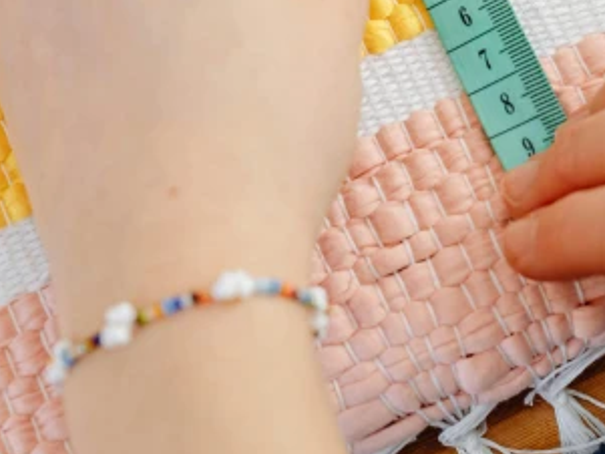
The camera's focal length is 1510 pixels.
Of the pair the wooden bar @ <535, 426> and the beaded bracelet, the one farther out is the wooden bar.
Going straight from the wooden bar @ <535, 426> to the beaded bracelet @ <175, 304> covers 9.8 cm.
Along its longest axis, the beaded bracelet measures 5.0 cm.
